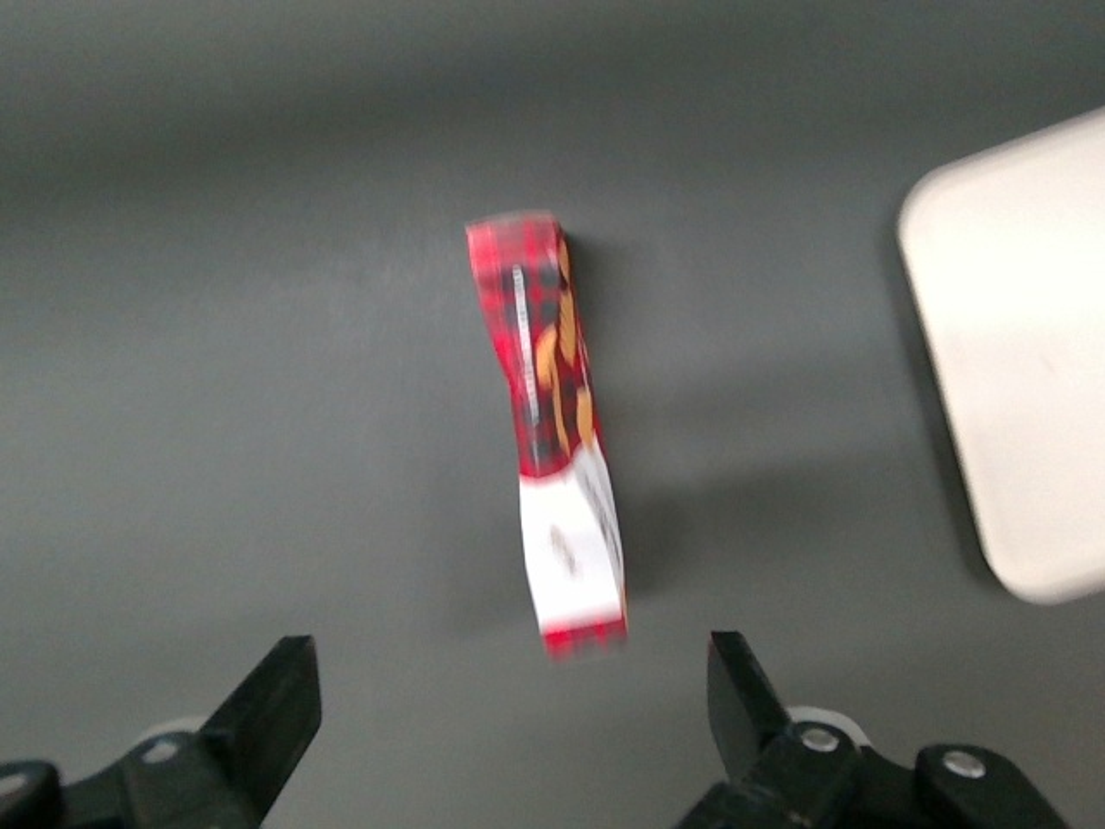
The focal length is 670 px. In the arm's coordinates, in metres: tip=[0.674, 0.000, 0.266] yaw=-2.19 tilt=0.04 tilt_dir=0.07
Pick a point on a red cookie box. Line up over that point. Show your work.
Red cookie box: at (556, 449)
Going straight down, the gripper lands at: (538, 493)
Gap right in the picture: about 0.009 m
Gap up in the picture: about 0.021 m
Picture right, in the arm's axes = (cos(yaw), sin(yaw)) = (cos(-2.19), sin(-2.19)) = (-0.580, -0.814)
Picture up, in the arm's axes = (-sin(yaw), cos(yaw)) = (0.814, -0.580)
Move = gap right * picture right + gap up * picture up = 0.009 * (-0.580, -0.814) + 0.021 * (0.814, -0.580) = (0.012, -0.020) m
Target = tip + move = (0.674, 0.000) + (0.012, -0.020) = (0.686, -0.020) m
Distance to move = sqrt(0.012^2 + (-0.020)^2) = 0.023 m
Already lined up (within 0.02 m)? 0.023 >= 0.02, so no
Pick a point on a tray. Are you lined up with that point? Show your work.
Tray: at (1019, 361)
Going straight down, the gripper lands at: (538, 493)
Gap right in the picture: about 0.287 m
Gap up in the picture: about 0.054 m
Picture right, in the arm's axes = (cos(yaw), sin(yaw)) = (cos(-2.19), sin(-2.19)) = (-0.580, -0.814)
Picture up, in the arm's axes = (-sin(yaw), cos(yaw)) = (0.814, -0.580)
Move = gap right * picture right + gap up * picture up = 0.287 * (-0.580, -0.814) + 0.054 * (0.814, -0.580) = (-0.123, -0.265) m
Target = tip + move = (0.674, 0.000) + (-0.123, -0.265) = (0.551, -0.265) m
Distance to move = sqrt((-0.123)^2 + (-0.265)^2) = 0.292 m
Lined up (within 0.02 m)? 0.292 >= 0.02, so no
